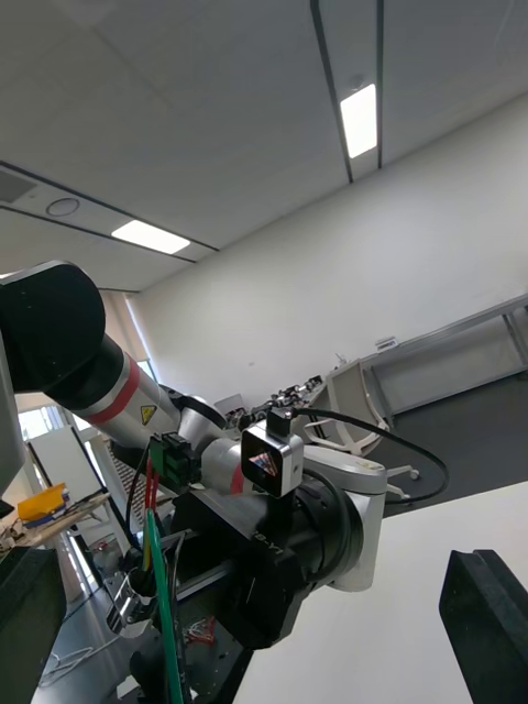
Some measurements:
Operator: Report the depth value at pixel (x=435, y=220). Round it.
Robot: 4.5 m
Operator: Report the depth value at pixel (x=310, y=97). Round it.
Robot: 3.0 m
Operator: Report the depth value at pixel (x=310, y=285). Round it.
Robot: 5.0 m
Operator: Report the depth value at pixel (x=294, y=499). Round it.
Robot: 0.3 m
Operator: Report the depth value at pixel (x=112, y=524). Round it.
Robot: 3.6 m
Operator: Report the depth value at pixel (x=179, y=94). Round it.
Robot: 2.4 m
